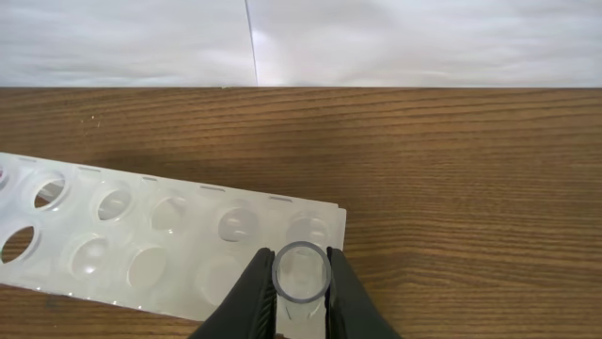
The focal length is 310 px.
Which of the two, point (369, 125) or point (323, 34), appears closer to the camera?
point (323, 34)

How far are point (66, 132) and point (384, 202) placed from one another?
28.1cm

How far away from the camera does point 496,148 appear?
264 mm

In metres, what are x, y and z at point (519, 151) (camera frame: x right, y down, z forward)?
(0.188, -0.019, 0.263)

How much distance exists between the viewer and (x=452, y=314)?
19.9 centimetres

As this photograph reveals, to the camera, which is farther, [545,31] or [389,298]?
[545,31]

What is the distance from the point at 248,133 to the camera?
270 millimetres

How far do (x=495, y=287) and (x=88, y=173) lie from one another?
260 mm

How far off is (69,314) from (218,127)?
17.0 centimetres

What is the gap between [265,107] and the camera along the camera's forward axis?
0.285m

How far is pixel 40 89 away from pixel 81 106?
0.051m

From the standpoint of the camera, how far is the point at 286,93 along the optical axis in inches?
11.56

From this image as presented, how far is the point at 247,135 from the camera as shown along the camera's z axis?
269 millimetres

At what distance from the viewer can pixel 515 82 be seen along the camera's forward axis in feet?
0.963

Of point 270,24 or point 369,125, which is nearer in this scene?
point 270,24

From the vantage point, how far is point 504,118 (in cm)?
28.0

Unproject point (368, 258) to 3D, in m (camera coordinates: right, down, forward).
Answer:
(0.047, 0.061, 0.217)
